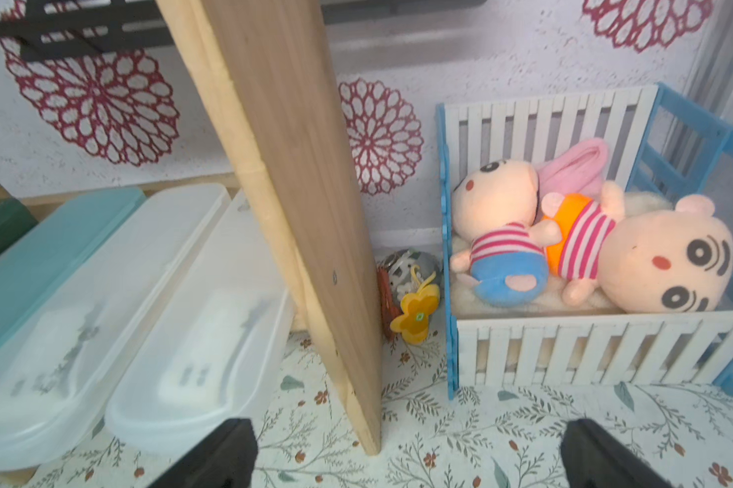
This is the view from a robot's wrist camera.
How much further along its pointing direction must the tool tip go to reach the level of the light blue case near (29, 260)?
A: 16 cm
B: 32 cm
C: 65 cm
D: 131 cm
A
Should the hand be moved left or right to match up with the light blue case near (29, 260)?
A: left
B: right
A
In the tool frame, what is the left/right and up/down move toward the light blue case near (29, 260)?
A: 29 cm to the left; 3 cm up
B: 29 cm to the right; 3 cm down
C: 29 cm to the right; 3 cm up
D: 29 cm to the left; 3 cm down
D
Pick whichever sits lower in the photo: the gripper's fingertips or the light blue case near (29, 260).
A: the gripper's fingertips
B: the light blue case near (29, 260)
A
